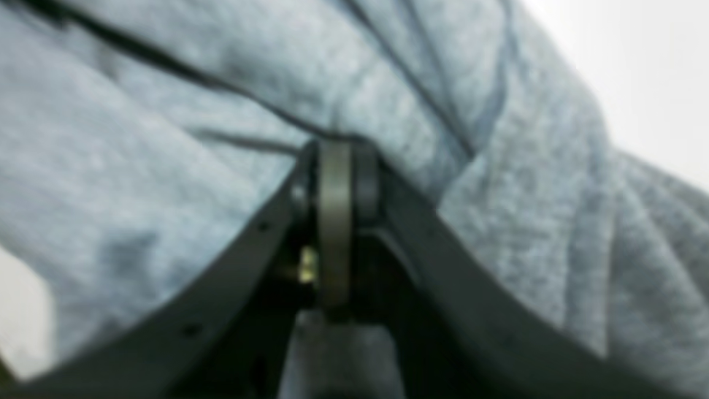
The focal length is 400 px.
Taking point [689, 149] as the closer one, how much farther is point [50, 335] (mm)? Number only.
52

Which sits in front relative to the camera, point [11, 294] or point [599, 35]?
point [599, 35]

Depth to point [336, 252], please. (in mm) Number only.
93

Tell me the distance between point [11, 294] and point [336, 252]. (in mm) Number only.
153

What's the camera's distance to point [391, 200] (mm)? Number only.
93

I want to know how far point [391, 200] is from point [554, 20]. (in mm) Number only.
66

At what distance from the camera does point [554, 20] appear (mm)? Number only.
106

